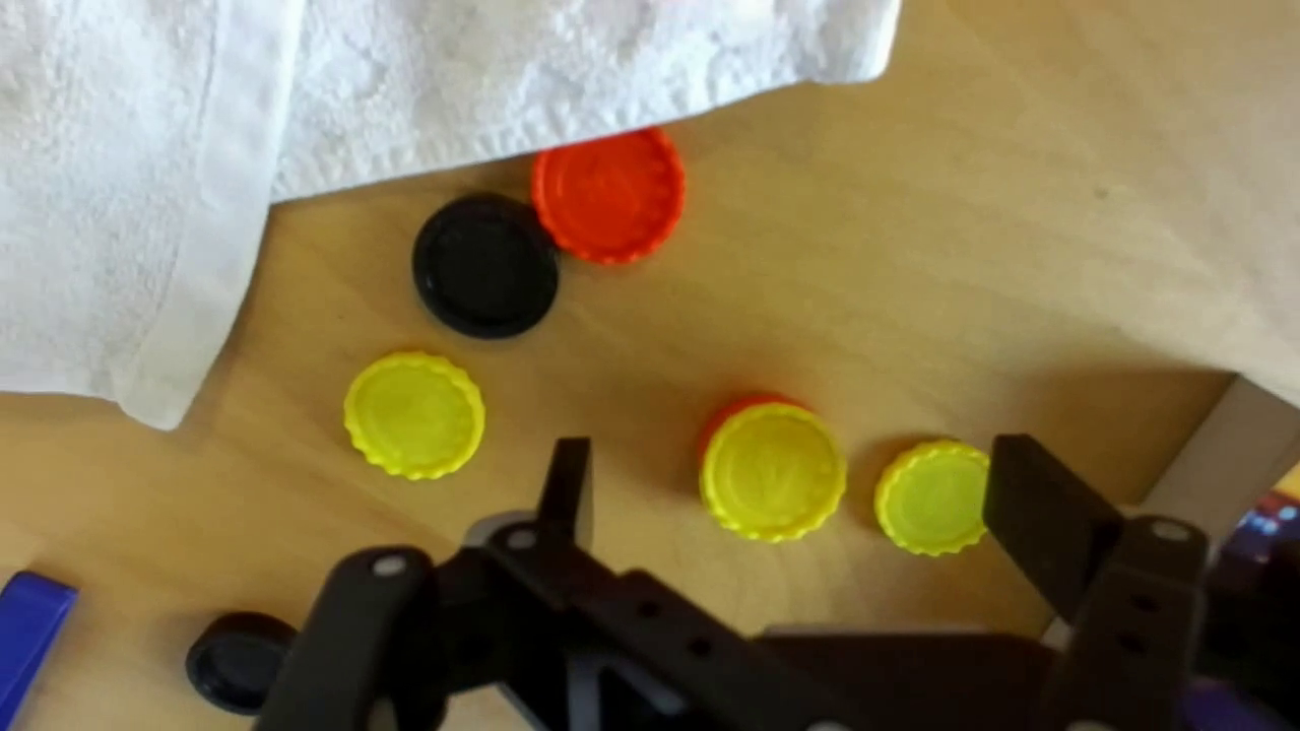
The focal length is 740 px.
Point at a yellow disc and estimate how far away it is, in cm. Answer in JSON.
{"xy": [412, 404], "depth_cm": 17.5}
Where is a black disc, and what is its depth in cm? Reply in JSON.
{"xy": [484, 262], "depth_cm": 16.1}
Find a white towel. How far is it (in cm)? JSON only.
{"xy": [178, 123], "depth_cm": 14.3}
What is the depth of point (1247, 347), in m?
0.176
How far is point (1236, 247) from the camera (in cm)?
16.6
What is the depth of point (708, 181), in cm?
15.9
